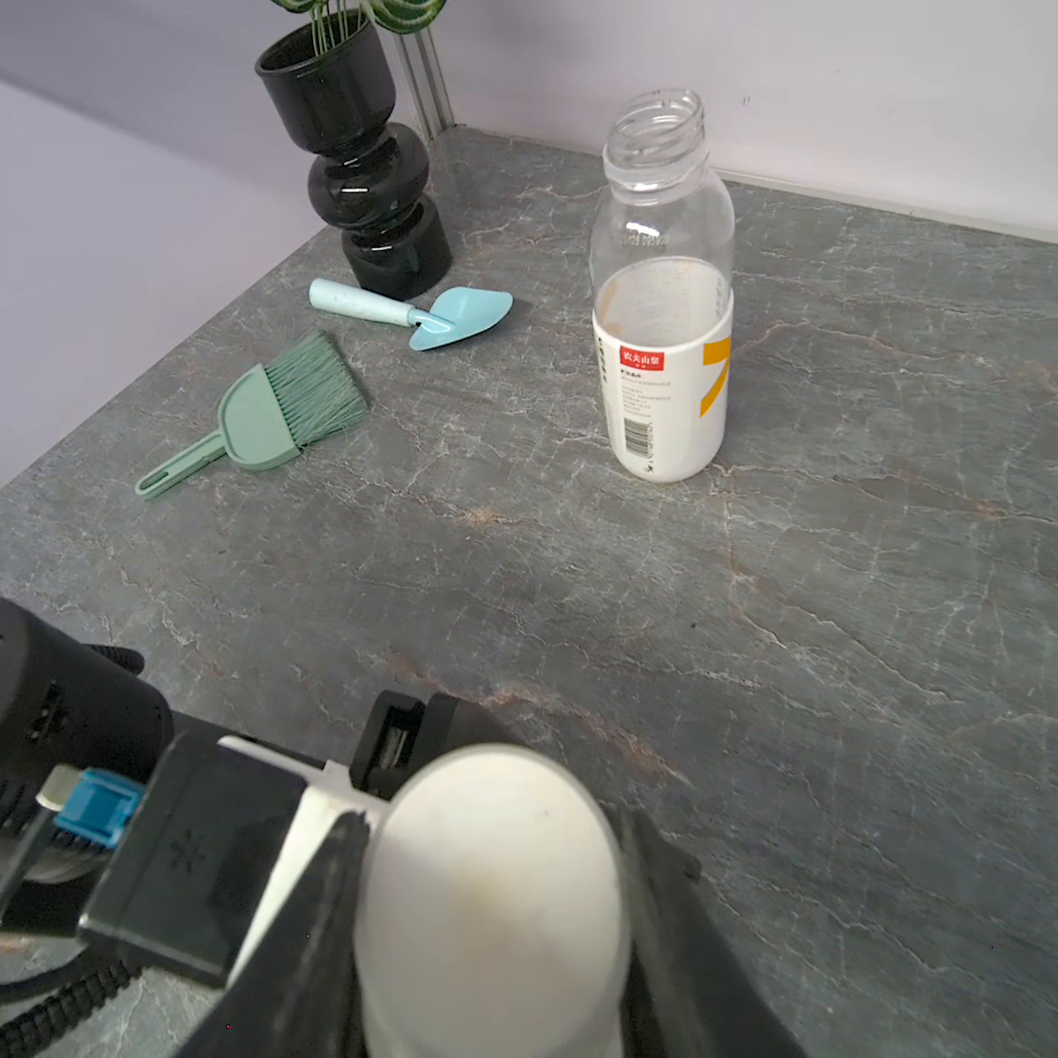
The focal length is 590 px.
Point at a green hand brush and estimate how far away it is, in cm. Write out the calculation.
Location: (298, 398)
Edge pixels: (140, 496), (348, 368)
Apparent size = √((348 - 140)² + (496 - 368)²) = 244 px
Real size ≈ 19.1 cm
Distance = focal length × real size / apparent size = 590 × 19.1 / 244 = 46.2 cm
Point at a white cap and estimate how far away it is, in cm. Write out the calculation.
Location: (492, 931)
Edge pixels: (361, 901), (622, 901)
Apparent size = 622 - 361 = 261 px
Real size ≈ 3.4 cm
Distance = focal length × real size / apparent size = 590 × 3.4 / 261 = 7.7 cm
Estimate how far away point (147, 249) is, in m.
0.57
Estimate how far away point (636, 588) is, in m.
0.33
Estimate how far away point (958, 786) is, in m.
0.24
